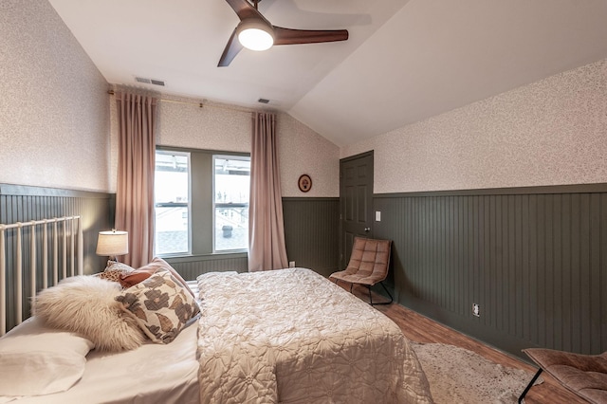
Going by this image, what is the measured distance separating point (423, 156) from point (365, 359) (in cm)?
244

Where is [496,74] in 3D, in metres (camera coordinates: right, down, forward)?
(1.62, -1.07, 2.19)

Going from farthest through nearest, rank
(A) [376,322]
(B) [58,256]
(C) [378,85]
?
1. (C) [378,85]
2. (B) [58,256]
3. (A) [376,322]

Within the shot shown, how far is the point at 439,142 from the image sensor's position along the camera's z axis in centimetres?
293

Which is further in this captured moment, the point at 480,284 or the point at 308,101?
the point at 308,101

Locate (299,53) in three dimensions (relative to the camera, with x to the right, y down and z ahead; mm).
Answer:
(-42, -1461, 2572)

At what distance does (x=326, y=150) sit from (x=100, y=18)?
10.7 ft

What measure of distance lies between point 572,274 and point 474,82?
1.73 metres

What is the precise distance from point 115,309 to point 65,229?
3.44 feet

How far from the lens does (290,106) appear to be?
401 cm

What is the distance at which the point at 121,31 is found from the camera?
2256 millimetres

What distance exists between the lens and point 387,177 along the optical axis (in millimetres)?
3670

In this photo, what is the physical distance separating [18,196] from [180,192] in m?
2.29

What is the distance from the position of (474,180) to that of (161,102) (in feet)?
12.9

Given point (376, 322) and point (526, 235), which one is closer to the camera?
point (376, 322)

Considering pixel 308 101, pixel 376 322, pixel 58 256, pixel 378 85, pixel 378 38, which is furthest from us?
pixel 308 101

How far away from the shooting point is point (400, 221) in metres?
3.46

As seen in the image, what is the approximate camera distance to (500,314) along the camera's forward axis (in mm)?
2371

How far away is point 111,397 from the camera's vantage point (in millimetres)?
1084

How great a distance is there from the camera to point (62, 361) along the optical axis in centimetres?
114

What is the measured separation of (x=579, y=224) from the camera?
1896mm

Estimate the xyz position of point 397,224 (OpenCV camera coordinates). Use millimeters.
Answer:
(1267, 299, 3508)

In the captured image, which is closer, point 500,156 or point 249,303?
point 249,303
